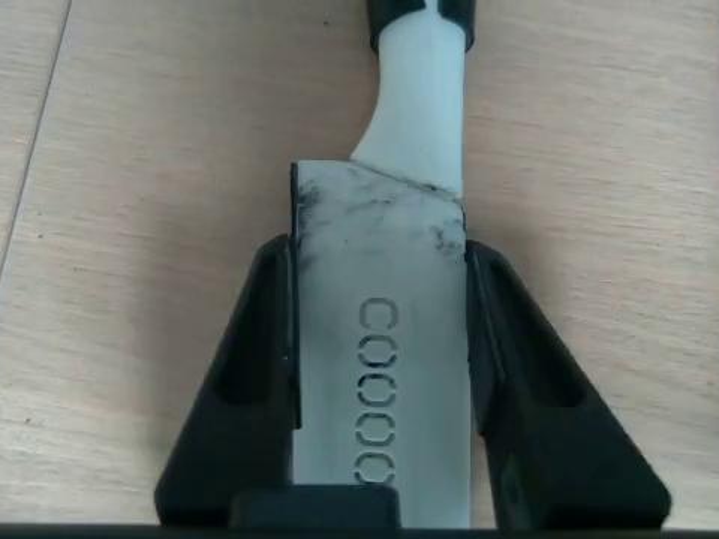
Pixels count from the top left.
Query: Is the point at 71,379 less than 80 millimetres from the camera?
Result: No.
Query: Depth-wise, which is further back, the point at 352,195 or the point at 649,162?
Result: The point at 649,162.
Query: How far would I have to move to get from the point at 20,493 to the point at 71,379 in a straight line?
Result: 32 millimetres.
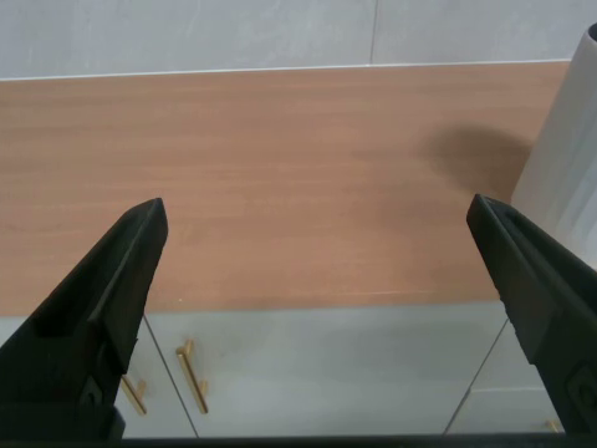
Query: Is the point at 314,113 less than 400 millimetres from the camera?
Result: No.
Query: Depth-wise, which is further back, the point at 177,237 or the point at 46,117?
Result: The point at 46,117.
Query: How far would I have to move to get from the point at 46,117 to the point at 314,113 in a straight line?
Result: 438 millimetres.
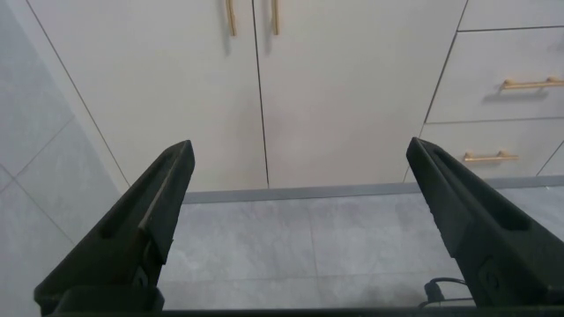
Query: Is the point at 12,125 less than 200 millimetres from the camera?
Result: No.
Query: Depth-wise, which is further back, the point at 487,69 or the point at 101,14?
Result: The point at 487,69.
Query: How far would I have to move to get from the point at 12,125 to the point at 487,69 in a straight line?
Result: 944 millimetres.
